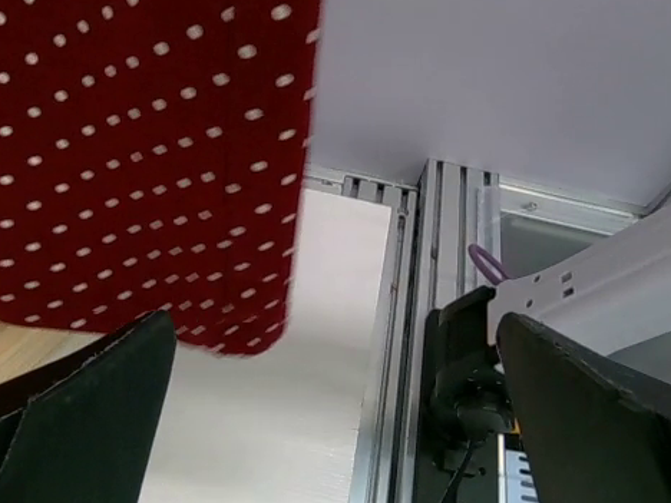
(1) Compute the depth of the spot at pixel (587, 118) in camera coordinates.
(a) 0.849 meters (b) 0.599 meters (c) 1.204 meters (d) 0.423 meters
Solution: (b)
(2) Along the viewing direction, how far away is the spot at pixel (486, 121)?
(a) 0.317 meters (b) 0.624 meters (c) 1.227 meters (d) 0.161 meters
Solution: (b)
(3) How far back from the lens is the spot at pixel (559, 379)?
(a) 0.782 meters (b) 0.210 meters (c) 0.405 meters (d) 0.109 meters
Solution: (d)
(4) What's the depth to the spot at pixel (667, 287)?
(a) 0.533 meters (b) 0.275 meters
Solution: (b)
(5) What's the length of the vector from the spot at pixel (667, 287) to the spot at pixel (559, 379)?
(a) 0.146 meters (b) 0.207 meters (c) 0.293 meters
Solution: (b)
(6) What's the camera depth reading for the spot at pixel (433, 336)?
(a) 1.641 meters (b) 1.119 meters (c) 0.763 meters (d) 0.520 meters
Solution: (d)
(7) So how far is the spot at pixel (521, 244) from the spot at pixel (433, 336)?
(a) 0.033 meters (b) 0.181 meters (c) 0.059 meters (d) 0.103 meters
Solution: (b)
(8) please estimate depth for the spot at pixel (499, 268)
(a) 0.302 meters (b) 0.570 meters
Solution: (b)
